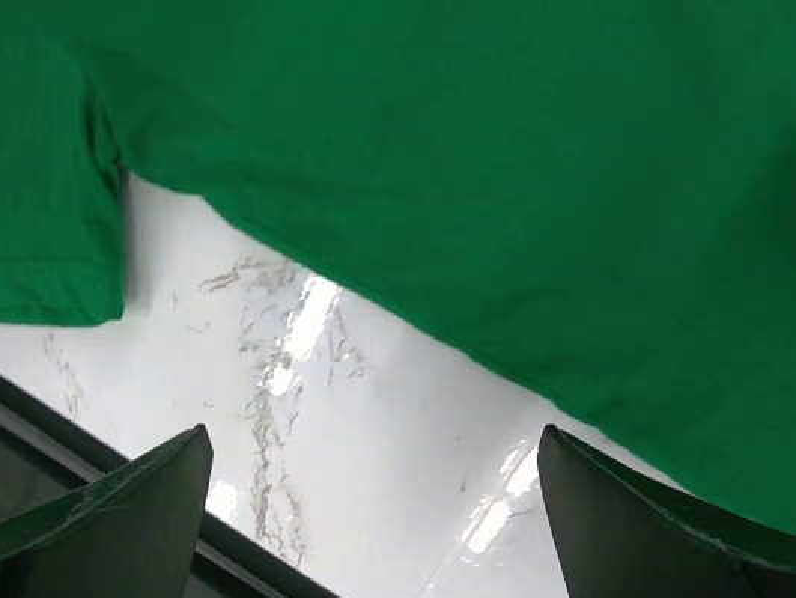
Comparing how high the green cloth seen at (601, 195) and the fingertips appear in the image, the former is higher.
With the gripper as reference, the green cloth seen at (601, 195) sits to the right.
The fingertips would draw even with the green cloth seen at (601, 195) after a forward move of 8 cm.
